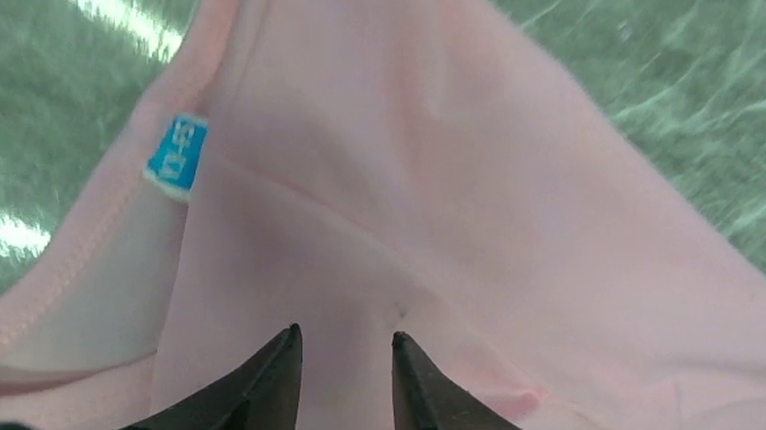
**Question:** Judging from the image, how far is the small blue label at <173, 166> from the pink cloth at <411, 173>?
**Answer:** 3.2 inches

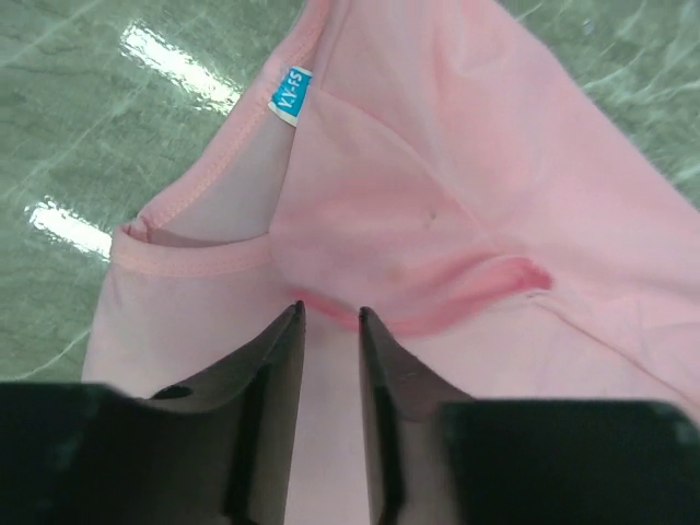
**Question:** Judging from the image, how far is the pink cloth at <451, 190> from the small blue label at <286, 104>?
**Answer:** 3.7 inches

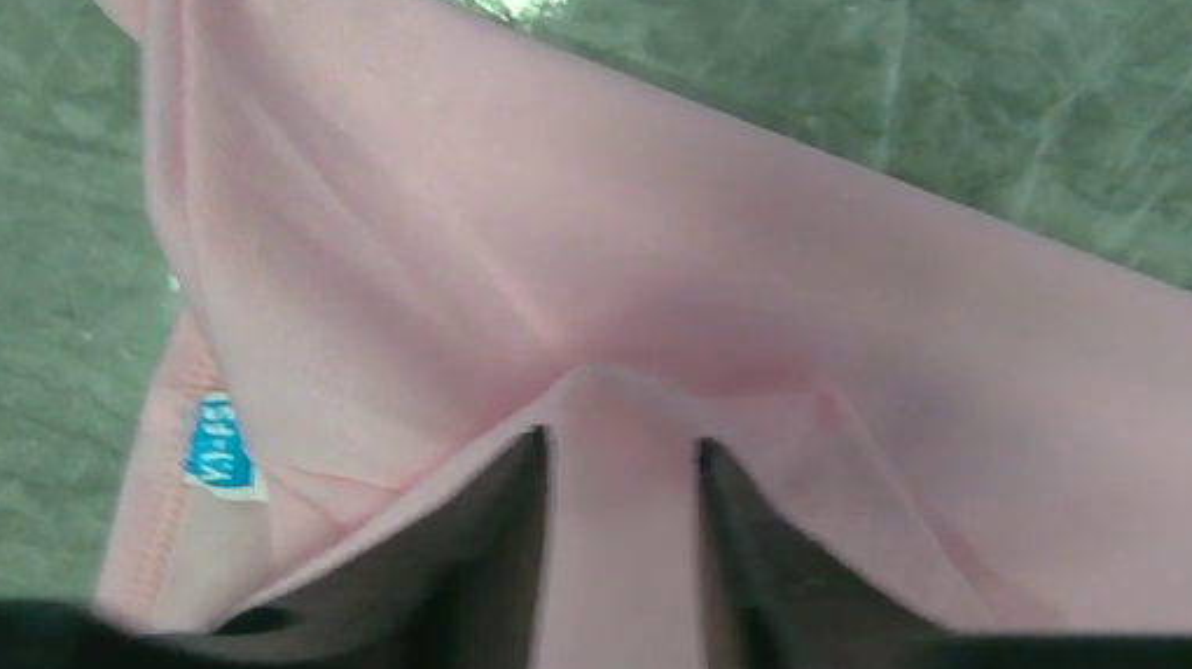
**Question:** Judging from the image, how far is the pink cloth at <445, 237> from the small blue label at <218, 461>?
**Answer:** 2.7 inches

